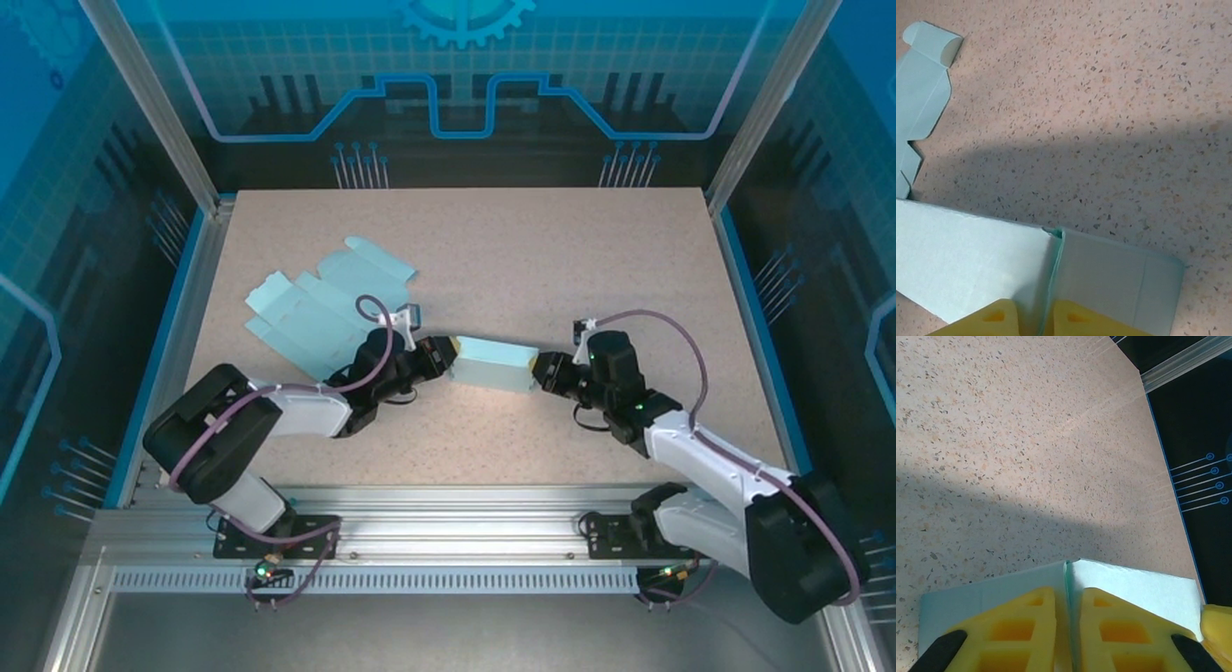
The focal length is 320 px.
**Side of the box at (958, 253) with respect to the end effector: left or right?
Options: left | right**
left

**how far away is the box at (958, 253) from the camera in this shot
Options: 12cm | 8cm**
12cm

